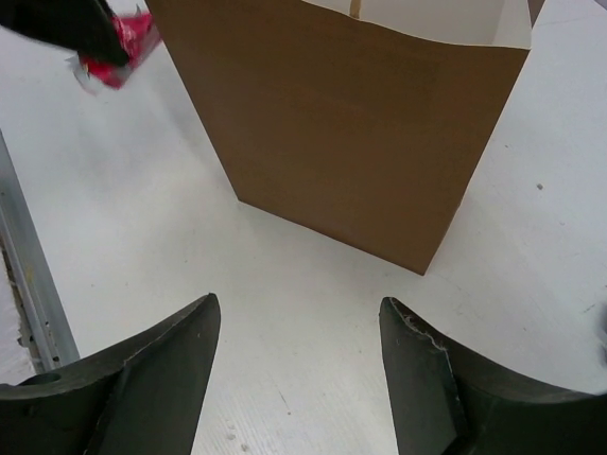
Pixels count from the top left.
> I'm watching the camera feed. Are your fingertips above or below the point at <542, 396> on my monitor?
above
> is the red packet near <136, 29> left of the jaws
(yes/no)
yes
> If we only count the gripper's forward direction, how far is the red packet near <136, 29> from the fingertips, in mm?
258 mm
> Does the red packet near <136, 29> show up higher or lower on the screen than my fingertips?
higher
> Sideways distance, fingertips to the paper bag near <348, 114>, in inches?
right by 0.9 in
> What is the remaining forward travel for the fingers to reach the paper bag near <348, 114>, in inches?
4.8 in
